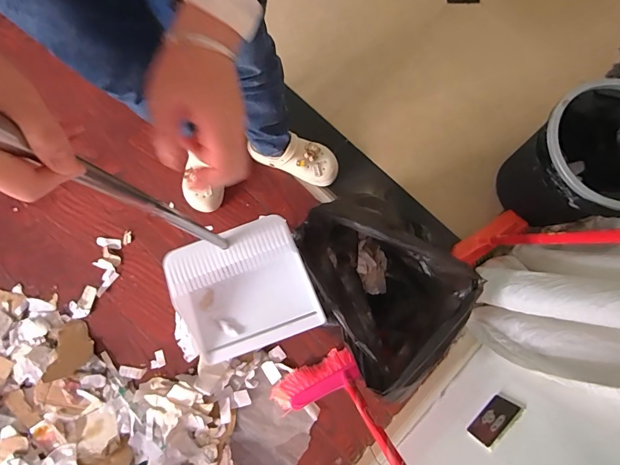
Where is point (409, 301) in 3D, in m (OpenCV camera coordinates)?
(0.227, 0.156, 0.869)

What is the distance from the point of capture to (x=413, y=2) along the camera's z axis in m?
1.205

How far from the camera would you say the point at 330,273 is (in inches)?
32.73

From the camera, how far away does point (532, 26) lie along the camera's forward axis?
1.217 metres

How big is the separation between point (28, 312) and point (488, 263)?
1.134m

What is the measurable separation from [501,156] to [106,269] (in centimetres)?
108.5

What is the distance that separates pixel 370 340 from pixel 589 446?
38.9 centimetres

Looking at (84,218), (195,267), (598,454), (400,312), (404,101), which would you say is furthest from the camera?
(404,101)

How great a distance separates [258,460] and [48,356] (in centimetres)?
56.0

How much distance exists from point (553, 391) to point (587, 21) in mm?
1227

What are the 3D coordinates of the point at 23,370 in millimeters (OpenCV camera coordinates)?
(-686, 330, 918)

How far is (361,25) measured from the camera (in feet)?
4.060

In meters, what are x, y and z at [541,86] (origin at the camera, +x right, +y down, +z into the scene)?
(0.634, -0.400, 1.042)

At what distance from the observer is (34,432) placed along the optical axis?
88.0 centimetres

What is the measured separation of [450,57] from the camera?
1.139m

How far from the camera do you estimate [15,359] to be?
93.0 centimetres

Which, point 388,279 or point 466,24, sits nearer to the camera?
point 388,279

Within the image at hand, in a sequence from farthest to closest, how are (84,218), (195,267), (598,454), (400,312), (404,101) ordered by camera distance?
(404,101) > (84,218) > (400,312) > (195,267) > (598,454)

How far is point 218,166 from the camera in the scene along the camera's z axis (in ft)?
1.054

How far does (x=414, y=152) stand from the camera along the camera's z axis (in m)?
1.087

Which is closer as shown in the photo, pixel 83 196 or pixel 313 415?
pixel 313 415

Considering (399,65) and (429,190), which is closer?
(429,190)

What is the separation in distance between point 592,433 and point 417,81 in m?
0.977
